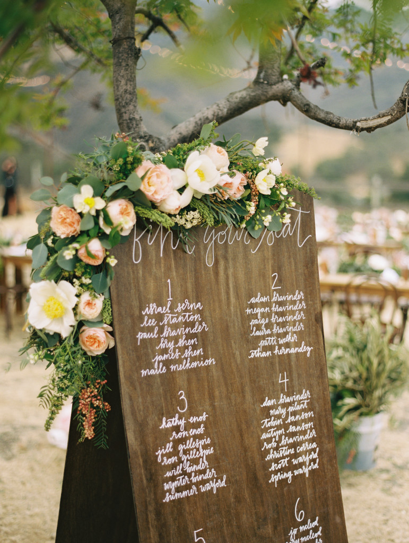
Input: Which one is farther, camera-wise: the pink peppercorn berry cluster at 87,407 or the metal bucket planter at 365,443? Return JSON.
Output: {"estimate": "metal bucket planter"}
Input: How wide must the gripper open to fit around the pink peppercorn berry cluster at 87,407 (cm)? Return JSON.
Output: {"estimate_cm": 7.5}
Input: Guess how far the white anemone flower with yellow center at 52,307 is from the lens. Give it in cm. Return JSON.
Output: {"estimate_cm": 128.9}
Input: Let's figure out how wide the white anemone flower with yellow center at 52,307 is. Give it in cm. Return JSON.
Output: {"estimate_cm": 11.4}
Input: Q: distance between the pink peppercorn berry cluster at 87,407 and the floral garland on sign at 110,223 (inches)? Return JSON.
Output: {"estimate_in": 17.4}
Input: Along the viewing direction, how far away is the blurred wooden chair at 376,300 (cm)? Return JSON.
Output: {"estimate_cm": 402.8}
